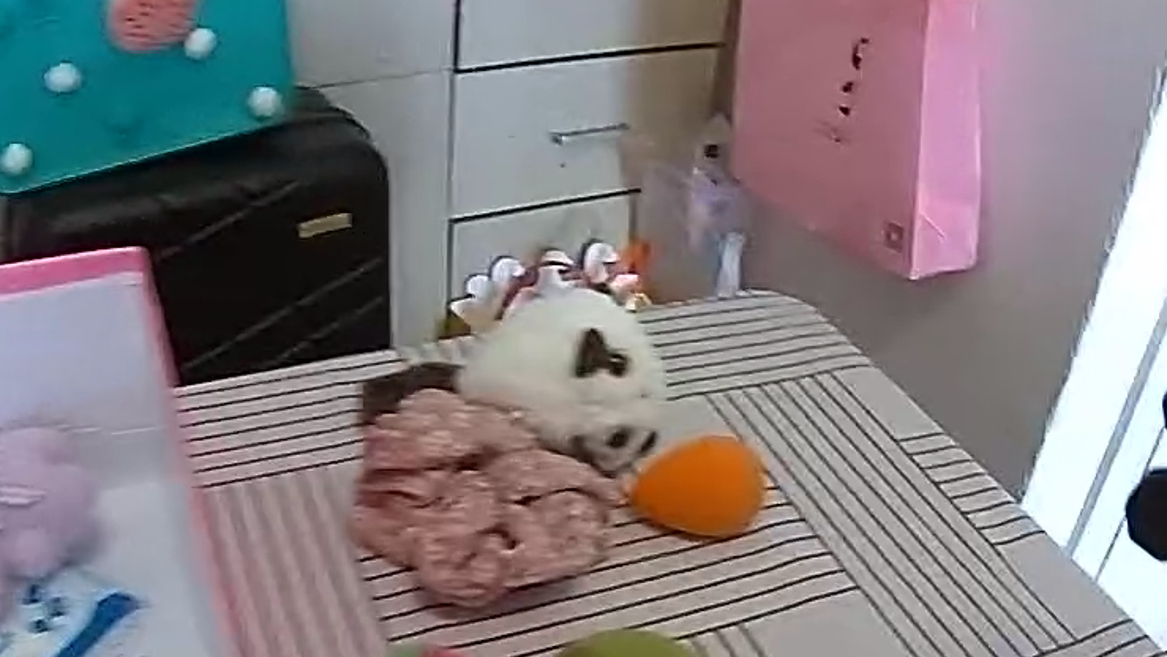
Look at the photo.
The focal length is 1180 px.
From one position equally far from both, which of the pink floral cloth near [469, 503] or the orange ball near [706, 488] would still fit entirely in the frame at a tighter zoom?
The orange ball.

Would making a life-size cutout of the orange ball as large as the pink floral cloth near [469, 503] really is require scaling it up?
Yes.

